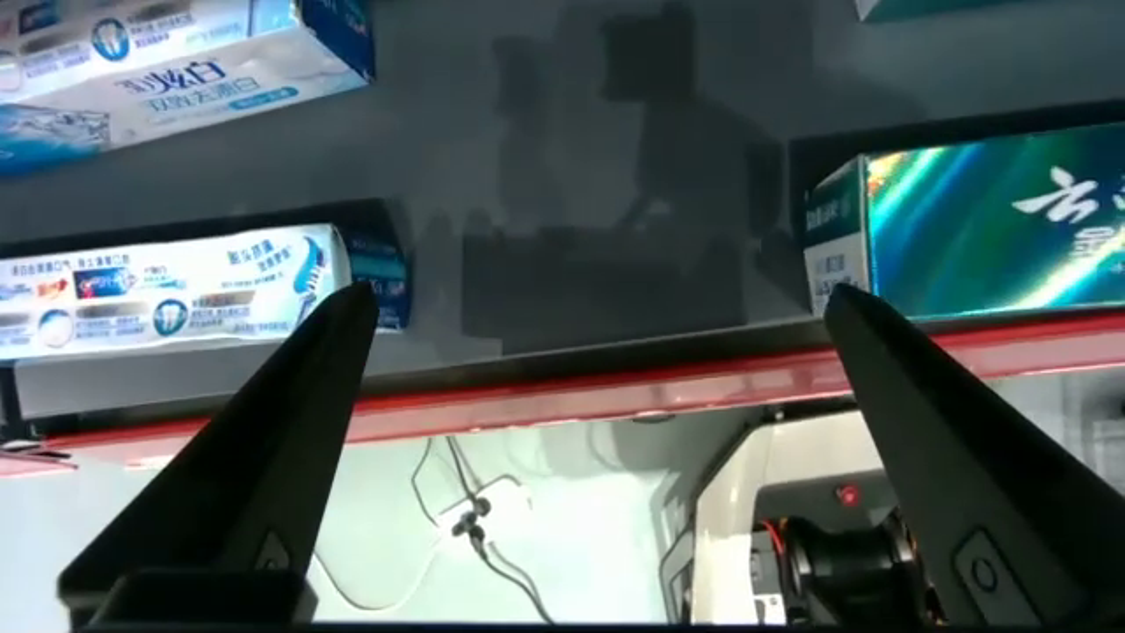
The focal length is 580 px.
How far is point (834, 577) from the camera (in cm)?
83.9
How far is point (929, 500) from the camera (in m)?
0.095
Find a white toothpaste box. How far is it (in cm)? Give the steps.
Location: (232, 287)
Edge pixels: (169, 242), (177, 342)
Size in pixels = √((177 − 169)² + (342 − 242)²) = 100 px
Real size ≈ 3.1 cm
Depth = focal length × real size ÷ size in pixels = 580 × 3.1 ÷ 100 = 18.0 cm
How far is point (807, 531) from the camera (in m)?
0.846
